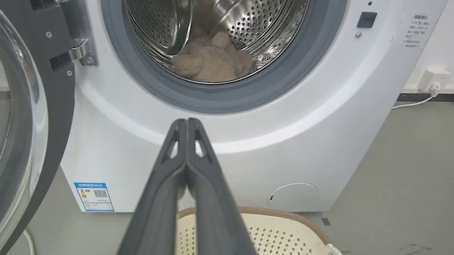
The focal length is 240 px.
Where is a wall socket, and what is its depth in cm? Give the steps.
Location: (434, 75)
Endpoints: (427, 92), (441, 68)
Span in pixels = √((441 - 427)² + (92 - 68)²) = 28 px
Physical span ≈ 11.1 cm
Depth = focal length × physical span / span in pixels = 240 × 11.1 / 28 = 95.1 cm
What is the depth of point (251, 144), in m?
0.461
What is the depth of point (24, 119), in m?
0.233
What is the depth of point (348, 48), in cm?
36.4
